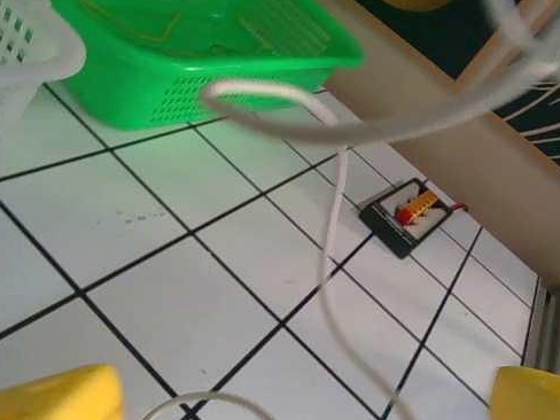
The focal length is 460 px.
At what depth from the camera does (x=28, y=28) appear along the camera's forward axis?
282 mm

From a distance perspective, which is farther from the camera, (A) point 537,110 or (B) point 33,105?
(A) point 537,110

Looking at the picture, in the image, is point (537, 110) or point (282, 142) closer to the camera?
point (282, 142)

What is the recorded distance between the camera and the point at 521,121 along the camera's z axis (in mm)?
618

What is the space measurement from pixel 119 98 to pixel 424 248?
350 millimetres

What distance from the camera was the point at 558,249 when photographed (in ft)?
2.097

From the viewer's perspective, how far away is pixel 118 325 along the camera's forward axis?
27.8 centimetres

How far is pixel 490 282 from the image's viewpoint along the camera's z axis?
20.75 inches

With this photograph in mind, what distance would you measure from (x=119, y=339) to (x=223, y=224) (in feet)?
0.447

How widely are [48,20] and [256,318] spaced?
0.234m

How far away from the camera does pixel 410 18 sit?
25.84 inches

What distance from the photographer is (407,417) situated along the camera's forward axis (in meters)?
0.332

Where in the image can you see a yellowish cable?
(147, 36)

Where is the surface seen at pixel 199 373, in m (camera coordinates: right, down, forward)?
(-0.050, 0.102, 0.281)

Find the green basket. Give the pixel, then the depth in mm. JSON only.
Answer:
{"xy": [277, 44], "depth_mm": 629}

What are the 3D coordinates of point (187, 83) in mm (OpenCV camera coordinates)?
(-75, -104, 377)

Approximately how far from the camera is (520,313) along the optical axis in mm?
512

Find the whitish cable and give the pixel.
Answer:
(336, 209)

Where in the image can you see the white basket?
[2, 61]

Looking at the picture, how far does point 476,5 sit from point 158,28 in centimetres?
41.8

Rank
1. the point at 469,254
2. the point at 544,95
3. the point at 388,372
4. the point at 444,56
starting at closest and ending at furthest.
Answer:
the point at 388,372, the point at 469,254, the point at 544,95, the point at 444,56
